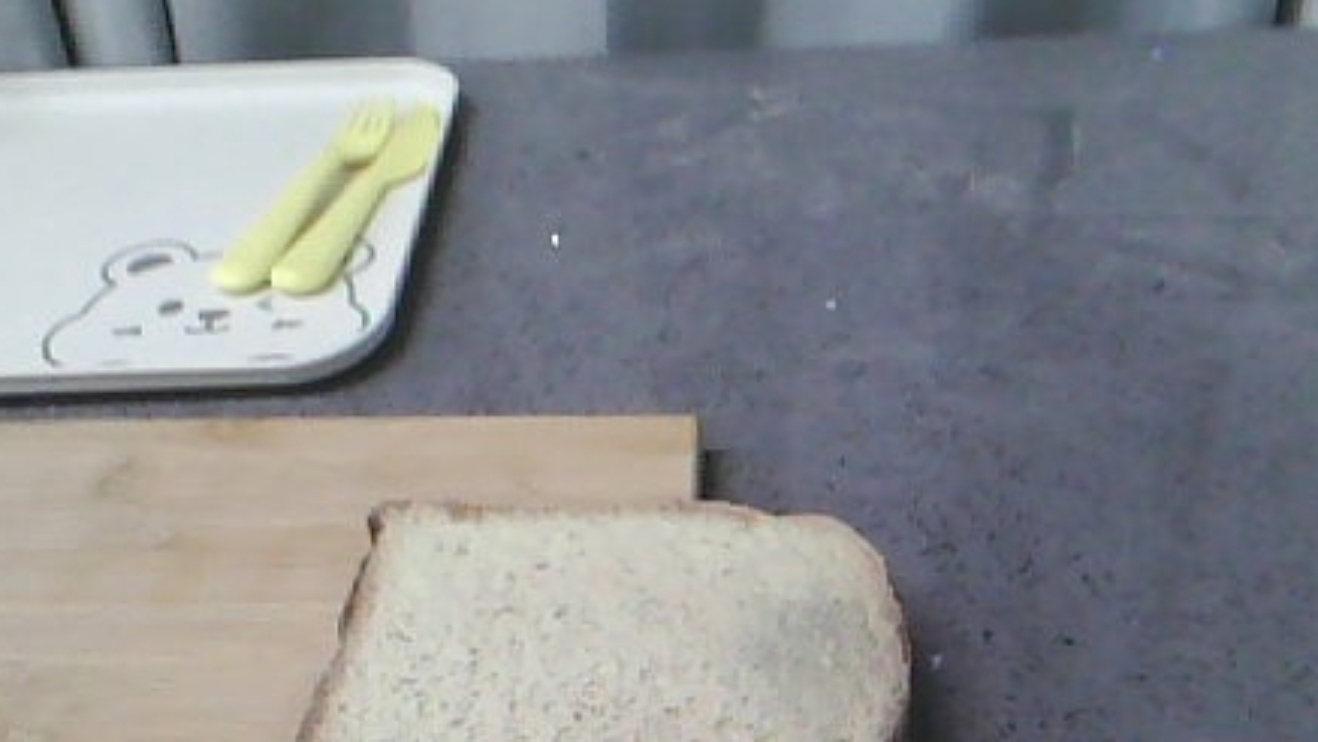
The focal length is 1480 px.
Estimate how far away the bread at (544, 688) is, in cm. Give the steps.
Real size ≈ 13.8 cm
Edge pixels: (316, 691), (910, 685)
Size in the image = √((910 - 316)² + (691 - 685)²) = 594 px
Depth = focal length · real size / size in the image = 1480 · 13.8 / 594 = 34.4 cm
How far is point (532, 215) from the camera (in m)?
0.60
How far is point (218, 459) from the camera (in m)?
0.45
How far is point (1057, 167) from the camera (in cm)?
60.9
